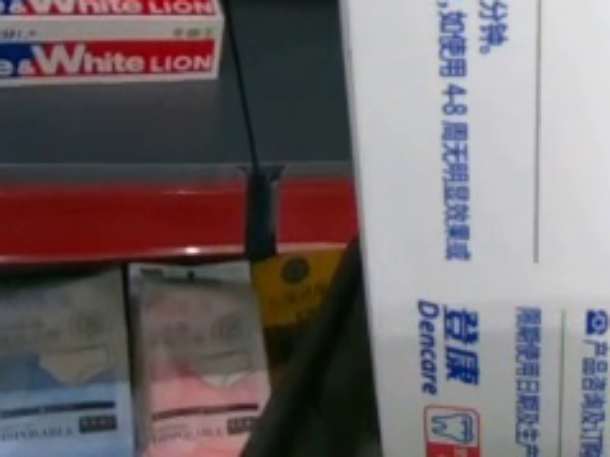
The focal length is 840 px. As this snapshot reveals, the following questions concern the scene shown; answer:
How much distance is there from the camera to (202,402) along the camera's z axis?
0.78m

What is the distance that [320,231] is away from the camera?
0.45 meters

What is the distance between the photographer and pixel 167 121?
455 millimetres

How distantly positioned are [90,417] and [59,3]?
16.55 inches

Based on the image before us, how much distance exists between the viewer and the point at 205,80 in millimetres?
481

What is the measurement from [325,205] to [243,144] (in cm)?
5.3

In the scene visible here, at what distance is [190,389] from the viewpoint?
2.570 feet

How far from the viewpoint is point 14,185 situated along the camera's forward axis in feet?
1.36

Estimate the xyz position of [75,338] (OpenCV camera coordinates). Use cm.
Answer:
(-20.2, 10.2, 79.8)

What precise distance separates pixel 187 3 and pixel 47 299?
44.7 centimetres

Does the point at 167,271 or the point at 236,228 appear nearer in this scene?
the point at 236,228

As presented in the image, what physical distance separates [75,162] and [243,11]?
160 millimetres

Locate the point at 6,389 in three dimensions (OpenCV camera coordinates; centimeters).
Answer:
(-24.8, 13.9, 75.9)

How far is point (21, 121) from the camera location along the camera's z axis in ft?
1.45

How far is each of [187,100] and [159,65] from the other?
23 mm

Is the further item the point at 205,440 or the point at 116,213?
the point at 205,440

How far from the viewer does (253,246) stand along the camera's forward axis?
0.45 metres

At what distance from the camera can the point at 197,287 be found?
0.85 metres

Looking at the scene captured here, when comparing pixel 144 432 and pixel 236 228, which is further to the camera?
pixel 144 432

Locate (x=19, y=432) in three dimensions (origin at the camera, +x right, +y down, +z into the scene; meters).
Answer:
(-0.232, 0.172, 0.738)

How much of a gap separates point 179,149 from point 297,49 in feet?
0.37
